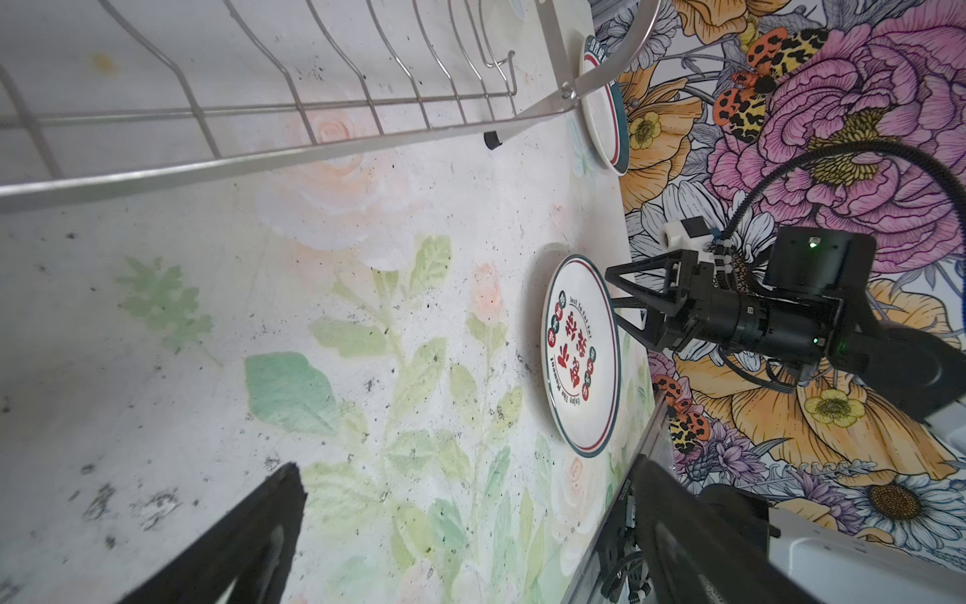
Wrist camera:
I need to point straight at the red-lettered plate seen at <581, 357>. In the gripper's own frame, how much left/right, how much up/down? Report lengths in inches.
5.0 in to the right; 6.1 in down
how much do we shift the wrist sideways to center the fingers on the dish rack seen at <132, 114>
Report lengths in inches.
4.9 in to the left
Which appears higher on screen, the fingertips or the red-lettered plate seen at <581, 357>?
the red-lettered plate seen at <581, 357>
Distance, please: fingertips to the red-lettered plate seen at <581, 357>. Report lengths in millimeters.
329 mm
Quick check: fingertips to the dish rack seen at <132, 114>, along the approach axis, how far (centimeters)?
7.6 cm
